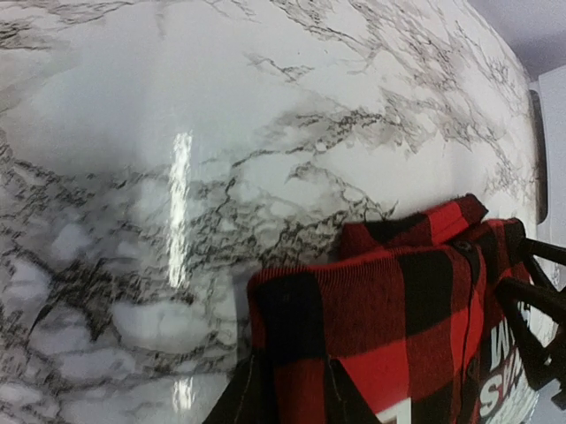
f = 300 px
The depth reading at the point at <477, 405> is 0.163 m.
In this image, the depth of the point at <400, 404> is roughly 0.116 m.
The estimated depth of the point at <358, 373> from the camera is 0.108 m.
